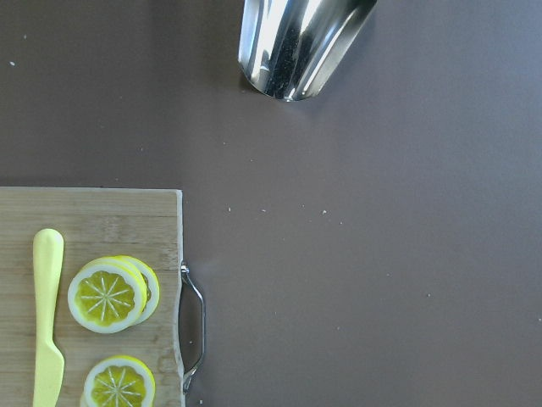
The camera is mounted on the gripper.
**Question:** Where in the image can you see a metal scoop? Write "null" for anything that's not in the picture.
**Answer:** <295, 41>

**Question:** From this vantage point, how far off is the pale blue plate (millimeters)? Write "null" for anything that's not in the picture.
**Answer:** null

